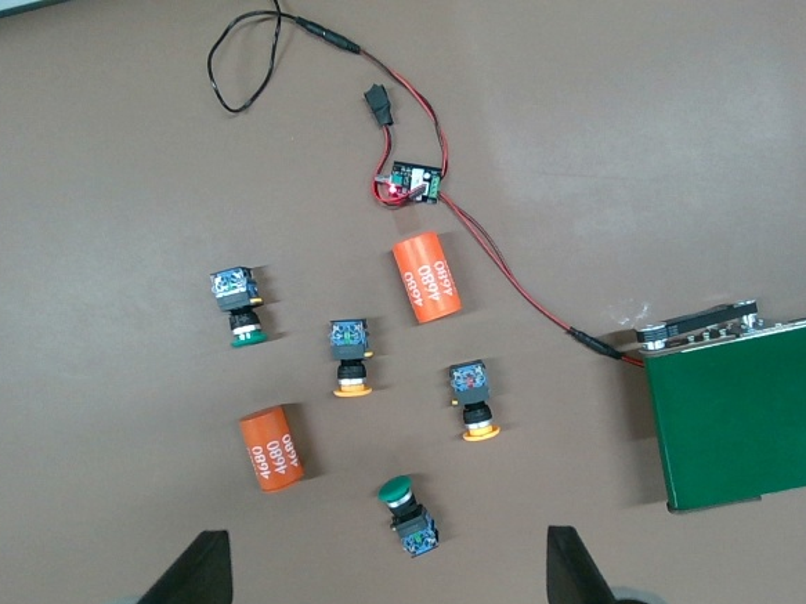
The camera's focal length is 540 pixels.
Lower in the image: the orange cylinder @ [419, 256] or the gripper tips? the gripper tips
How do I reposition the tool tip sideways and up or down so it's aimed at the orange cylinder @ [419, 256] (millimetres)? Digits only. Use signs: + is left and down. (-4, -109)
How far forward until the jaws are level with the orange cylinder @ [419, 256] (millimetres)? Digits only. 356
